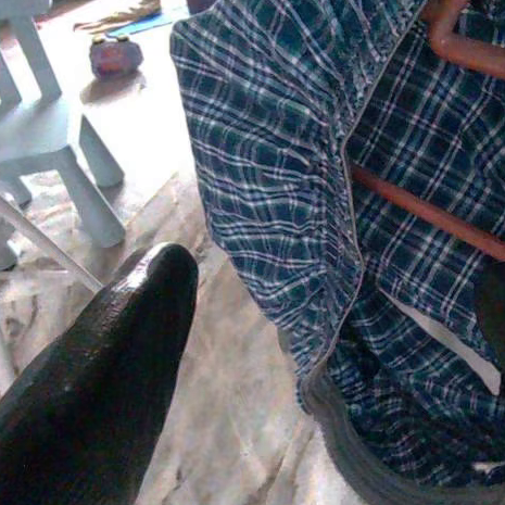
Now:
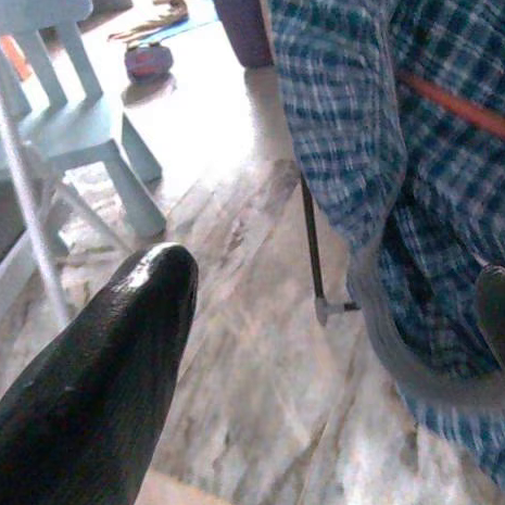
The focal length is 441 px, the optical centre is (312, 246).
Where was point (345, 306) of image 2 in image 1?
hidden
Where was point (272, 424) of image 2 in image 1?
[227, 458]
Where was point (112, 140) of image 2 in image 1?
[68, 147]
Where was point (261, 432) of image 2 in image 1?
[215, 467]
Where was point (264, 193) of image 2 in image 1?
hidden
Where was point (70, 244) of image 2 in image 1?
[18, 253]
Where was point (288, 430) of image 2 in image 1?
[243, 465]
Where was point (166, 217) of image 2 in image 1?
[126, 228]
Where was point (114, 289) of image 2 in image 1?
on the gripper
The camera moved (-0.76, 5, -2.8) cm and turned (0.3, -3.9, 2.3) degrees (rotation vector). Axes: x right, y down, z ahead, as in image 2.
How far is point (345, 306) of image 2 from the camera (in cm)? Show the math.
Match in image 1: hidden, so can't triangulate
Depth ~ 83.9 cm
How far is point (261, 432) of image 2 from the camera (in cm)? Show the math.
Match in image 1: (215, 467)
Lens distortion: small
Without the rotation = (215, 467) rotated by (-0.3, 3.9, -2.3) degrees = (255, 470)
Shift in y = 470 - 432 = 38 px
Pixels from centre = 470 - 246 = 224 px
Depth = (focal length * move down - pixels from centre * move ahead) / shift = (441 * 5 - 224 * (-2.8)) / 38 = (2205 - (-627.2)) / 38 = 2832.2 / 38 = 74.5 cm
